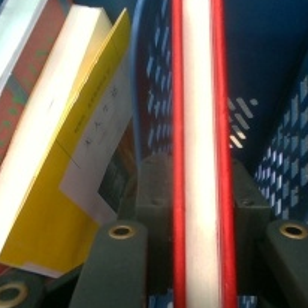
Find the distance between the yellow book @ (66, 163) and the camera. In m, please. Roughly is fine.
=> It's about 0.16 meters away.
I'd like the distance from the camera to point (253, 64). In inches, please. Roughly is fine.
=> It's 9 inches away.
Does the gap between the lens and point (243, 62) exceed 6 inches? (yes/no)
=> Yes
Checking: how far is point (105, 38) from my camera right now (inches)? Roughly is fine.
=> 8 inches from the camera.
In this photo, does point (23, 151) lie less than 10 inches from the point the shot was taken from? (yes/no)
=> Yes
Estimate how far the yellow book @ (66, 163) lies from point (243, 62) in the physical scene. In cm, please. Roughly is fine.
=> approx 14 centimeters
